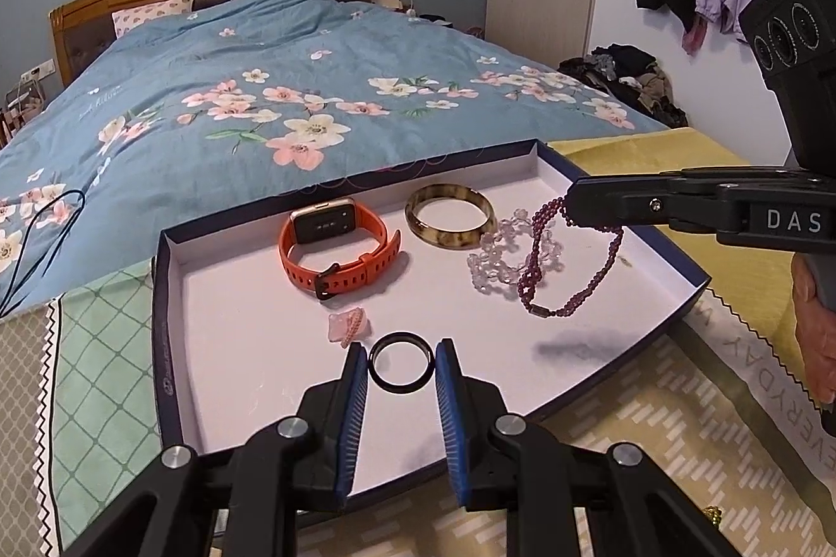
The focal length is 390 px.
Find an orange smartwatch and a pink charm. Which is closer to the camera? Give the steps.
Orange smartwatch: pixel (323, 221), depth ≈ 24.3 cm
Pink charm: pixel (344, 326), depth ≈ 19.9 cm
Compare the depths: 19.9 < 24.3
Answer: pink charm
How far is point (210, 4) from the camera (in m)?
1.483
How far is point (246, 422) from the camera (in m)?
0.160
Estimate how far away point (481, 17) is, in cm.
232.7
